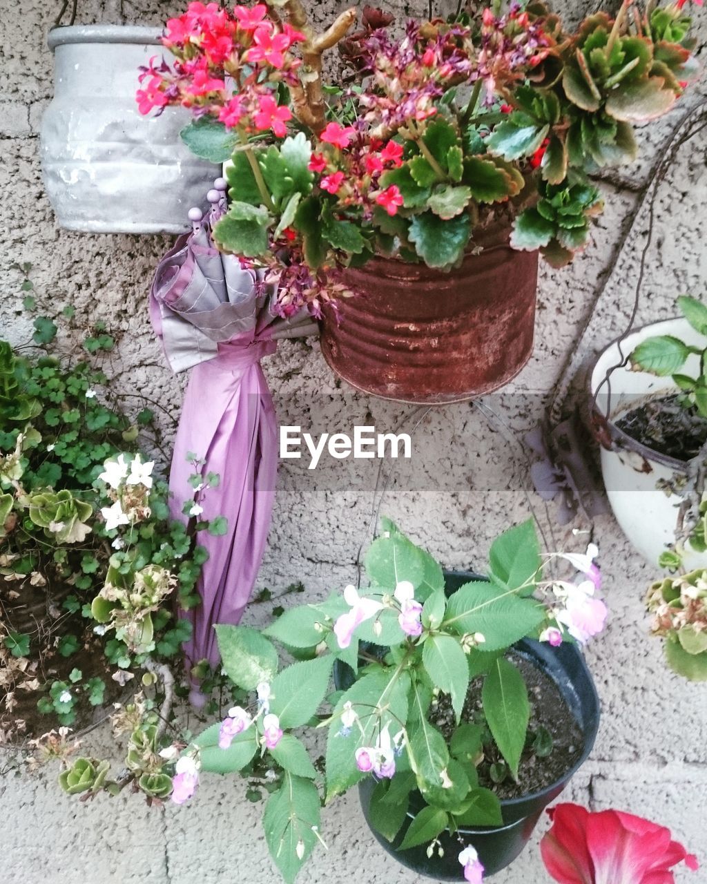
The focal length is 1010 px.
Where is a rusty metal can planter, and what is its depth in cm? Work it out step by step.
Location: (435, 324)
Endpoints: (324, 353), (534, 300)
Apparent span = √((534 − 324)² + (353 − 300)²) = 217 px
Physical span ≈ 16.4 cm
Distance = focal length × physical span / apparent span = 1010 × 16.4 / 217 = 76.3 cm
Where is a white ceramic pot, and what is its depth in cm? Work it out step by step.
Location: (116, 138)
Endpoints: (79, 27), (144, 232)
Apparent span = √((144 − 79)² + (232 − 27)²) = 215 px
Physical span ≈ 16.2 cm
Distance = focal length × physical span / apparent span = 1010 × 16.2 / 215 = 76.1 cm
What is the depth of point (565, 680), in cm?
98.3
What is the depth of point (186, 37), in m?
0.621
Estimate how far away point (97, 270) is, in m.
0.970
